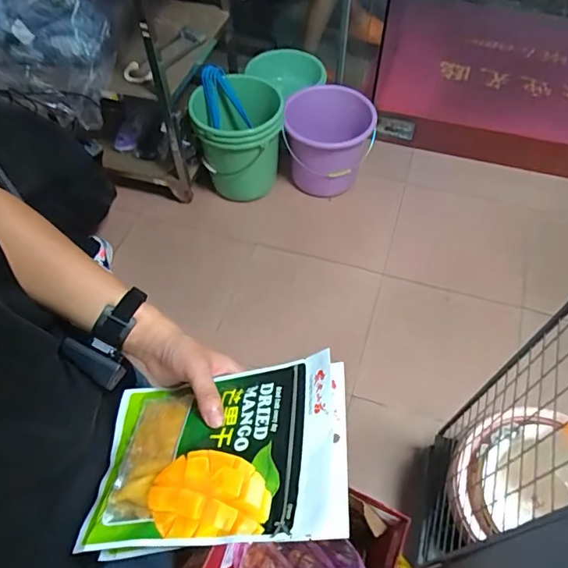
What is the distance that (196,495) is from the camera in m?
0.41

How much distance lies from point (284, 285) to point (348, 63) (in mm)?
1497

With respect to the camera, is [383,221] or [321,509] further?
[383,221]

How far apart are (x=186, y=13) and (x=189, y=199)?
25.99 inches

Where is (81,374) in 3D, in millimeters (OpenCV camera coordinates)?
(-217, 97, 515)

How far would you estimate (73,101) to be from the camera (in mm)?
1552

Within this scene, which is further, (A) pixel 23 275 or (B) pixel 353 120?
(B) pixel 353 120

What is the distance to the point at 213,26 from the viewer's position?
5.729 ft

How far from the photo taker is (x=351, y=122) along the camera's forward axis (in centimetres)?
175.6

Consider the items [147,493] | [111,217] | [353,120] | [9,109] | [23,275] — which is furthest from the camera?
[111,217]

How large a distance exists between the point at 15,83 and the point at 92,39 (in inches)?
12.19

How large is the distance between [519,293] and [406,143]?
0.86 metres

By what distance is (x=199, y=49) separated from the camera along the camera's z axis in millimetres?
1649

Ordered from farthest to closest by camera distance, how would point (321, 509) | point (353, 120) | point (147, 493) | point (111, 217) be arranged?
point (111, 217) → point (353, 120) → point (147, 493) → point (321, 509)

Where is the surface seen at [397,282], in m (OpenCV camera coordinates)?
(0.408, -0.007, 1.723)

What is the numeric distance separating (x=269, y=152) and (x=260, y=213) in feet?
0.79

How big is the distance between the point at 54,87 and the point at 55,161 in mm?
243

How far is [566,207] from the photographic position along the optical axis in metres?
1.88

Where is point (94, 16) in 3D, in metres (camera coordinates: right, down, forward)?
(-0.562, -0.791, 1.448)

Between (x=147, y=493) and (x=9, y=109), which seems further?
(x=9, y=109)

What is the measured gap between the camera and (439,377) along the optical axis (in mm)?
1471

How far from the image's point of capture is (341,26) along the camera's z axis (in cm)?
228.7

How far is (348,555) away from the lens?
55.8cm
